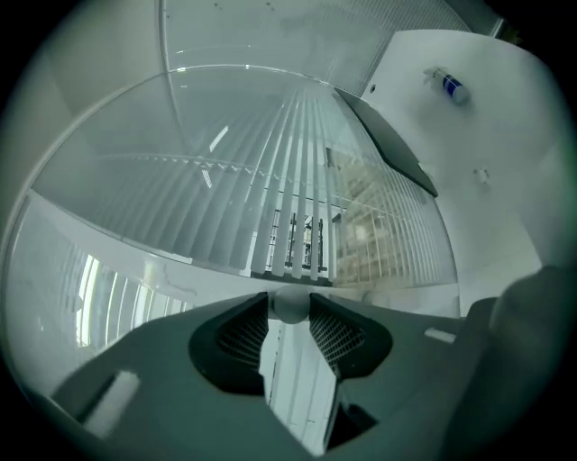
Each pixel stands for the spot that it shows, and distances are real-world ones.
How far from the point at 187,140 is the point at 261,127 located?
15.5cm

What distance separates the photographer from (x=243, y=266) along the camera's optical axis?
0.459 ft

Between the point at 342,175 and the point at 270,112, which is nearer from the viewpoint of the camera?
the point at 342,175

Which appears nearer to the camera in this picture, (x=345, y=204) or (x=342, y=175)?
(x=345, y=204)

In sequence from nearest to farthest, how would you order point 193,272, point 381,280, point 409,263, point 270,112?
1. point 193,272
2. point 381,280
3. point 409,263
4. point 270,112

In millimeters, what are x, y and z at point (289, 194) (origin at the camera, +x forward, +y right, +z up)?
(194, 2, 50)

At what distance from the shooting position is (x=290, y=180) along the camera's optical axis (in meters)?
0.206

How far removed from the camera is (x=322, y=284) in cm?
14.6

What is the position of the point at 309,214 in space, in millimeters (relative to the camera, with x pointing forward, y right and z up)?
(185, 29, 19)

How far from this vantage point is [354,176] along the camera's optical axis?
0.796 feet

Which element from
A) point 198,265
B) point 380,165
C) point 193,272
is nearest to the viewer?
point 193,272

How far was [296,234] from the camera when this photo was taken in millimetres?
167

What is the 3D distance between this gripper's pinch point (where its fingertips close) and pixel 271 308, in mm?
26

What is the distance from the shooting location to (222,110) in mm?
266

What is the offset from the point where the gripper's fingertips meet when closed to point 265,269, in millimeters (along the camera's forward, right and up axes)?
(33, -33, 8)

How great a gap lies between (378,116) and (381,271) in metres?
0.663

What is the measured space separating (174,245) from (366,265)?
0.790 ft

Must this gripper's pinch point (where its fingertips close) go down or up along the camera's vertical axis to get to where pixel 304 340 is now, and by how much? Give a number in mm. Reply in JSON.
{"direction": "down", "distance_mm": 59}

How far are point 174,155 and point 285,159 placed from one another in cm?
19.9

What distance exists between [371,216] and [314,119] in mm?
323

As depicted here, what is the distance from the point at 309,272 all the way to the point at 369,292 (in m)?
0.072

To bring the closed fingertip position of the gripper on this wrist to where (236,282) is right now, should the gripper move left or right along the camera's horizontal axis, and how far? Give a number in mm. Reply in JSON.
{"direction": "left", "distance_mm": 51}

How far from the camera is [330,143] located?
0.916ft

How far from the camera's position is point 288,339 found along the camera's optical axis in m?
0.111

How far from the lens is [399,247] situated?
19.3 cm

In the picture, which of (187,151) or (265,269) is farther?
(187,151)

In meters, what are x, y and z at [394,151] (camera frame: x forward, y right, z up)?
(0.264, 0.265, 0.192)
